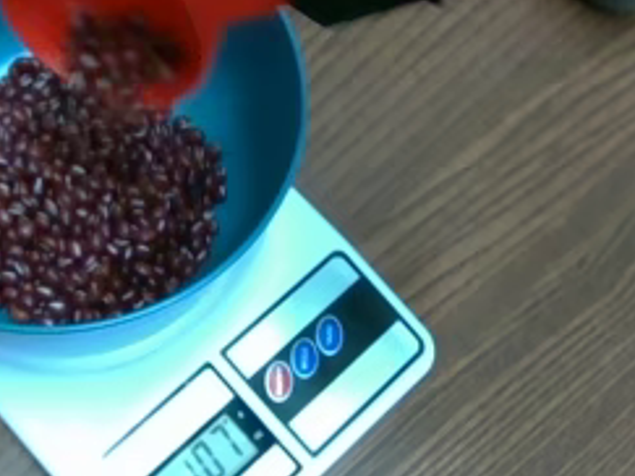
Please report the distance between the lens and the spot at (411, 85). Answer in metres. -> 0.424 m
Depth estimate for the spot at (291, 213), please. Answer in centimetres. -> 36.0 cm
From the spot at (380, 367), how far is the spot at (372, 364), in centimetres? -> 0.3 cm
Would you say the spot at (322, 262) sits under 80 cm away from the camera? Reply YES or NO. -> YES
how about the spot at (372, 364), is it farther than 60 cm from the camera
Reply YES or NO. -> NO
